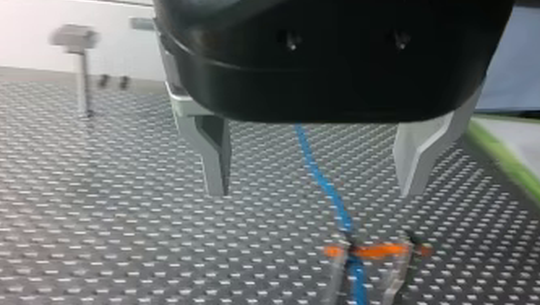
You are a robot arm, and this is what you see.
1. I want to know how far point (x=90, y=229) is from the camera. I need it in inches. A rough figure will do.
About 17 in from the camera.
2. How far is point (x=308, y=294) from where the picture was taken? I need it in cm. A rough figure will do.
Somewhere near 39 cm.
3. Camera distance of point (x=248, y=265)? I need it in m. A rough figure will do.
It's about 0.41 m away.
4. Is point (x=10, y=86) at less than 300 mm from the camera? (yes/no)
No.
